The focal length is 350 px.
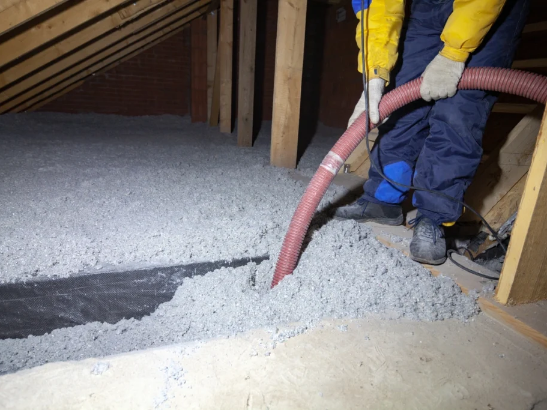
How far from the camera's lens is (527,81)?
3.14 feet

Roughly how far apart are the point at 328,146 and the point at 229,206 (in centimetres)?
218

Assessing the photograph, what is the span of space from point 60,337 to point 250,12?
2849mm

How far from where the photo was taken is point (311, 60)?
5.80 m

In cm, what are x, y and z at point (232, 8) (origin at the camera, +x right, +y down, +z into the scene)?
(-40, -190, 335)

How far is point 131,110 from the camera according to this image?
5471mm

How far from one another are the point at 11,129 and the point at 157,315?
331cm

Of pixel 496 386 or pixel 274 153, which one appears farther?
pixel 274 153

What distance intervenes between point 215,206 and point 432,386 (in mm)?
1123

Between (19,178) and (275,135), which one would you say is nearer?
(19,178)

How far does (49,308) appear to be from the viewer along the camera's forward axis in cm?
109

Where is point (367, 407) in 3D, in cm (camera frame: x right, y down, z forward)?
(19, 41, 69)

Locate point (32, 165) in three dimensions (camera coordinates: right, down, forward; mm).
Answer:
(-1488, -245, 2133)

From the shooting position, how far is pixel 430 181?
1.27 m

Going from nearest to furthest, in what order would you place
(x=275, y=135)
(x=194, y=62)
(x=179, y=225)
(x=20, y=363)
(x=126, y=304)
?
(x=20, y=363) → (x=126, y=304) → (x=179, y=225) → (x=275, y=135) → (x=194, y=62)

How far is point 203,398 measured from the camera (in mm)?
694

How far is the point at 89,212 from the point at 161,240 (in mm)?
440

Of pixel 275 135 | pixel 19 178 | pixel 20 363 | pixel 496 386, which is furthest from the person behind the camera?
pixel 275 135

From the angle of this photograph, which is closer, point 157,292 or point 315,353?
point 315,353

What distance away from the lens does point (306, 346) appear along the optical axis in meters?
0.85

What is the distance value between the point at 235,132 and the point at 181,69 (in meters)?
2.26

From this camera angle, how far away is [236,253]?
124cm

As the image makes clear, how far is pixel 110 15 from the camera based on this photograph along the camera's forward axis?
2690 mm
